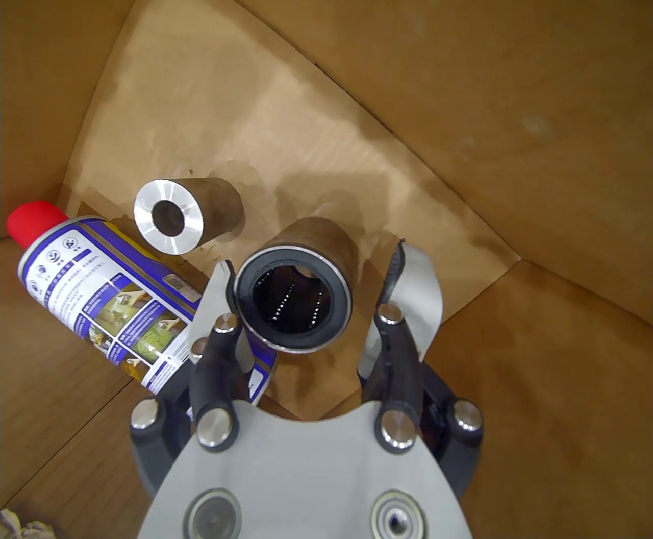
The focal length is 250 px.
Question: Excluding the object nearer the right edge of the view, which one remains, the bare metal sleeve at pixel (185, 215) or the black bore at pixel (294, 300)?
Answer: the bare metal sleeve

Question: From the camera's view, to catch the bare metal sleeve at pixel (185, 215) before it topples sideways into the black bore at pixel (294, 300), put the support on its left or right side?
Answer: right

